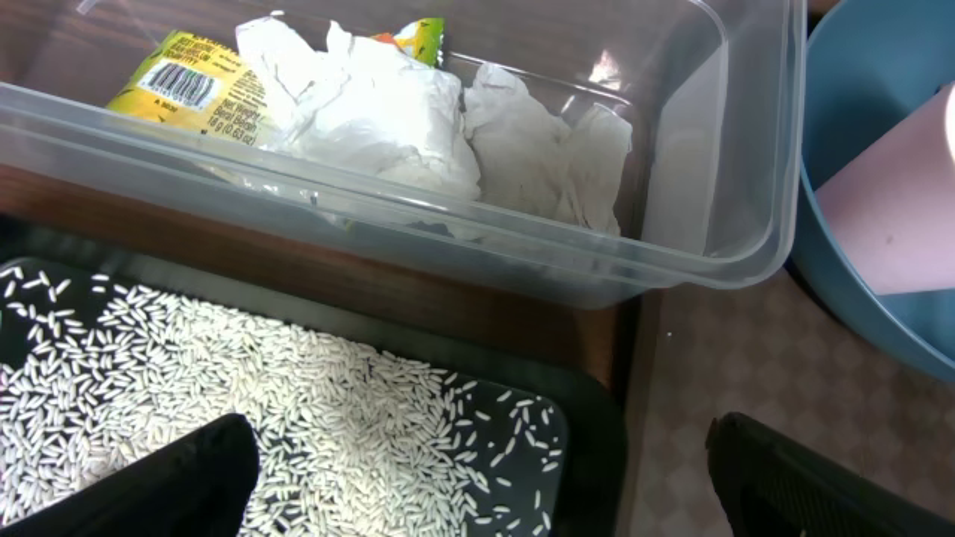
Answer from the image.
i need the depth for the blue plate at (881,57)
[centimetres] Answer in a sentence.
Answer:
From the viewpoint of this photo, the blue plate is 25.2 cm away.
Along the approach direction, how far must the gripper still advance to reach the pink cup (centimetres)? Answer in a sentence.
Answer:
Measured along the approach axis, the fingertips are short of the pink cup by 9.9 cm.
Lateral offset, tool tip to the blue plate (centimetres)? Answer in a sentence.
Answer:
Lining my fingers up with the blue plate takes a sideways move of 21.1 cm to the right.
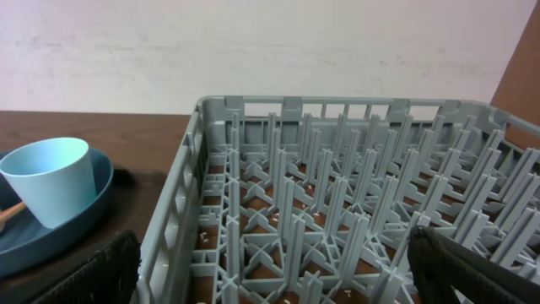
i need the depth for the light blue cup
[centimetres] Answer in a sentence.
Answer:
From the viewpoint of this photo, the light blue cup is 26.5 cm away.
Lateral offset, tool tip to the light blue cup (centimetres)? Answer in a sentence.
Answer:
Lining my fingers up with the light blue cup takes a sideways move of 21.8 cm to the left.
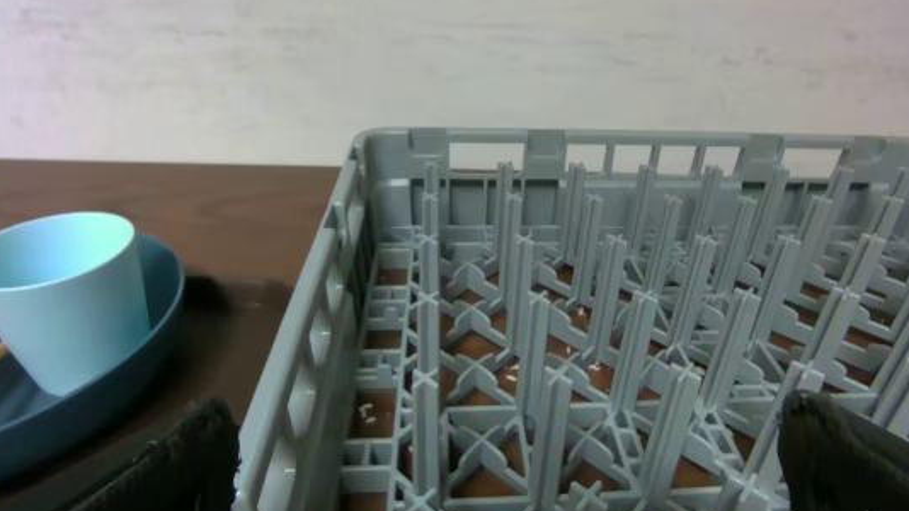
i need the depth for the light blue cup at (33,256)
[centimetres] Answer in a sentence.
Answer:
From the viewpoint of this photo, the light blue cup is 30.0 cm away.
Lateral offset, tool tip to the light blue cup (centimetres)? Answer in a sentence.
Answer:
Lining my fingers up with the light blue cup takes a sideways move of 25.5 cm to the left.
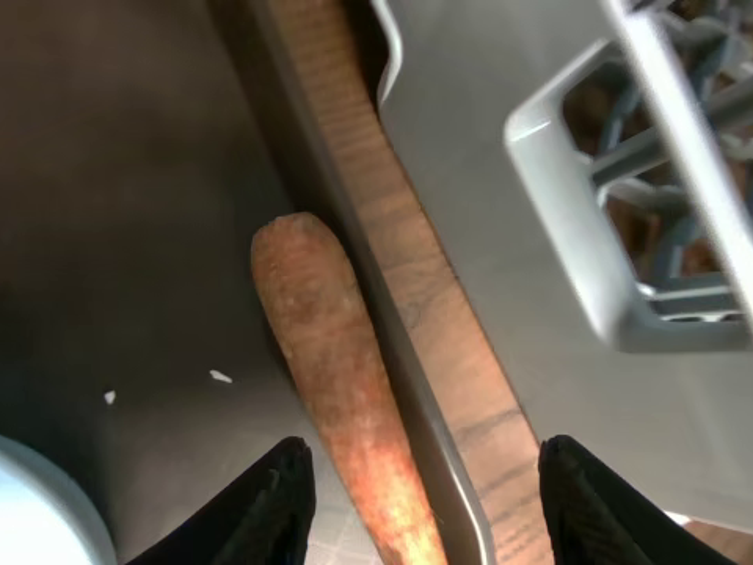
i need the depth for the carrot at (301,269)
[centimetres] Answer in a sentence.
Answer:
From the viewpoint of this photo, the carrot is 13.4 cm away.
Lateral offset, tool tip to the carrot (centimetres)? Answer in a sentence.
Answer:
Lining my fingers up with the carrot takes a sideways move of 3.1 cm to the left.
